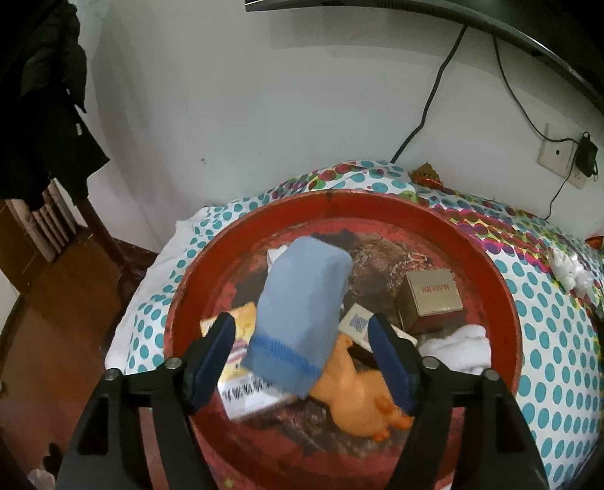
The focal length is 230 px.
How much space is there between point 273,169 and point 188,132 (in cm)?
24.9

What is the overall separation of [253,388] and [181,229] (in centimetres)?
51.9

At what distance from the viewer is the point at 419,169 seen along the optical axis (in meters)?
0.364

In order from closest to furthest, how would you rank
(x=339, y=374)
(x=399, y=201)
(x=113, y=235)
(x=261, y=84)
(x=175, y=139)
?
(x=339, y=374)
(x=399, y=201)
(x=261, y=84)
(x=175, y=139)
(x=113, y=235)

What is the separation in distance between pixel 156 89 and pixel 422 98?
606mm

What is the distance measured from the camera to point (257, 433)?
0.139 meters

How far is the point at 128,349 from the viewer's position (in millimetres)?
315

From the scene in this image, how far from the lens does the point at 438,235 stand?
250 mm

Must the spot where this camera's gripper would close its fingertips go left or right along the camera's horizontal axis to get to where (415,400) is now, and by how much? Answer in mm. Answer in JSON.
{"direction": "right", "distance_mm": 38}

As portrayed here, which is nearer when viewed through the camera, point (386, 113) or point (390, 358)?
point (390, 358)

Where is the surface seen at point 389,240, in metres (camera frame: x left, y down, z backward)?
(-0.109, -0.019, -0.275)

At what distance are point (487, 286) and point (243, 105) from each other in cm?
50.7

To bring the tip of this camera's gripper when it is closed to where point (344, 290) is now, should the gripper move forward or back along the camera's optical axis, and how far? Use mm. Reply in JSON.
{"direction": "forward", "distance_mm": 24}

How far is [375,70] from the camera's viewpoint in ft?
0.893

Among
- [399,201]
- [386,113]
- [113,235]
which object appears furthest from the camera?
[113,235]

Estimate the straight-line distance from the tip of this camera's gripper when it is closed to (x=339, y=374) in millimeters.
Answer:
47

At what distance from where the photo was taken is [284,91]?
349mm

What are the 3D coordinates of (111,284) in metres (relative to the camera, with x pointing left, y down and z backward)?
(1.125, 0.170, -1.039)

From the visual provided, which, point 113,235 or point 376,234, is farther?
point 113,235

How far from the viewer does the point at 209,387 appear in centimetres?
7.4

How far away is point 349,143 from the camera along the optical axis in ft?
1.276

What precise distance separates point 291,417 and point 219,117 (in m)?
0.539

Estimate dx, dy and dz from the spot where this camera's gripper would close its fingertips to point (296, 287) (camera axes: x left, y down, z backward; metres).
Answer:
(0.002, -0.017, 0.000)

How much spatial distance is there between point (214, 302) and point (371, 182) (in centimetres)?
27.2

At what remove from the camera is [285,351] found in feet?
0.348

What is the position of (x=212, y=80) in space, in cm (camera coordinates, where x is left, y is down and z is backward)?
(18.6, -36.8, -35.9)
